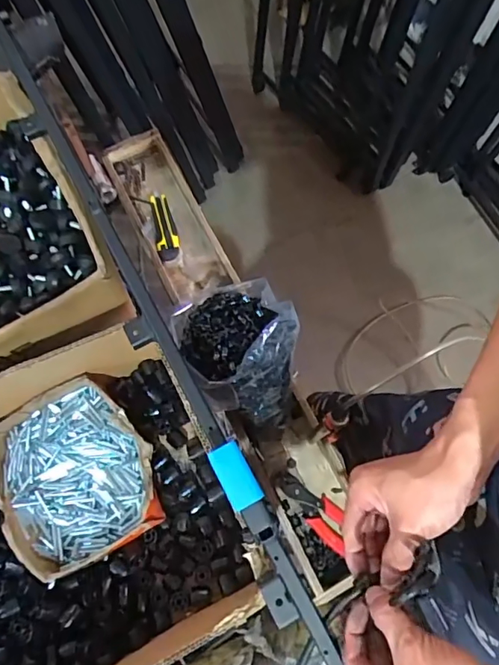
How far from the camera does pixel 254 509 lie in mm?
405

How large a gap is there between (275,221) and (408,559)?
1379 mm

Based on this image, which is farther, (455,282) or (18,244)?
(455,282)

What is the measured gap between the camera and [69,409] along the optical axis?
600mm

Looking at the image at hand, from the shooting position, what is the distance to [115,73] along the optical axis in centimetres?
122.3

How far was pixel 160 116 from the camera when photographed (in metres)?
1.432

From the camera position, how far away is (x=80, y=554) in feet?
1.838

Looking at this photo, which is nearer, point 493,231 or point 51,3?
point 51,3

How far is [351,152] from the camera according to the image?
1.682m

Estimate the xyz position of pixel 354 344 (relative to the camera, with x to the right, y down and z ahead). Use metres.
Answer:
(0.308, 0.036, 1.446)

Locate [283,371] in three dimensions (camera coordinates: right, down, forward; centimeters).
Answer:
(5.0, 5.7, 72.0)

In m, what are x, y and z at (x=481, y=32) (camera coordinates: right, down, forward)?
(0.643, -0.831, 1.364)

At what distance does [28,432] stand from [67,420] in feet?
0.162

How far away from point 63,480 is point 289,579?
30.9cm

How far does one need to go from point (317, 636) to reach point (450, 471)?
17.5 centimetres

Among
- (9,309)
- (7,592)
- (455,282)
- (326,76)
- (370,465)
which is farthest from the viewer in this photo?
(326,76)

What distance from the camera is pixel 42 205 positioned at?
2.128 feet

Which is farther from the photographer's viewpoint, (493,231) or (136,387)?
(493,231)

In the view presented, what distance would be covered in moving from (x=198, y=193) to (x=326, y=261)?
0.485 meters

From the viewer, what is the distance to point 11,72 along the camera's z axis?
0.643 m

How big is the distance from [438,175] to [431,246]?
23.8 centimetres

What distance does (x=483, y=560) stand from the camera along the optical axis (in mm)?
429

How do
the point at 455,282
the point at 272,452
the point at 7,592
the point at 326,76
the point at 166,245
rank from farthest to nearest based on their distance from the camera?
the point at 326,76 → the point at 455,282 → the point at 166,245 → the point at 272,452 → the point at 7,592
